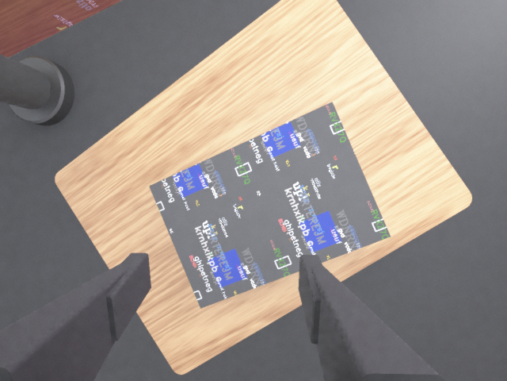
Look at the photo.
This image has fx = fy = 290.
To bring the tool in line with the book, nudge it right.
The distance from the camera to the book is 343 mm.
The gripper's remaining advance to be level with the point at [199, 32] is 297 mm.
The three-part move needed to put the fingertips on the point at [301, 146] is 65 mm right, 35 mm up and 223 mm forward.
